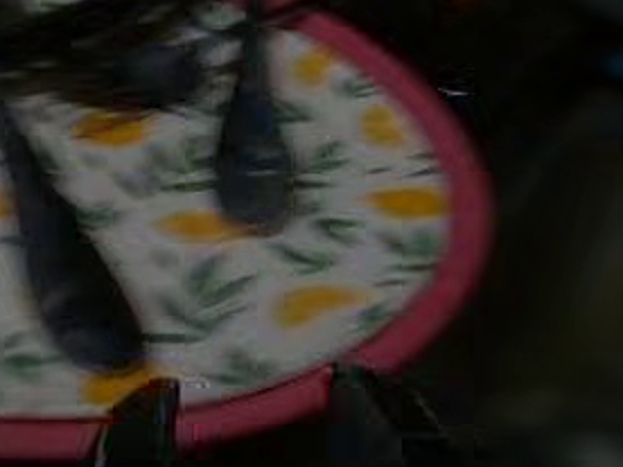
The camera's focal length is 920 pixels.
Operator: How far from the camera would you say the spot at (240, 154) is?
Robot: 231mm
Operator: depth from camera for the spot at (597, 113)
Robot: 411mm
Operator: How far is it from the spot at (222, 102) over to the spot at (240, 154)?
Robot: 24mm
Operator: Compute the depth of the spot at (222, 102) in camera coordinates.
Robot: 248mm
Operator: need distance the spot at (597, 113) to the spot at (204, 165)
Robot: 237mm
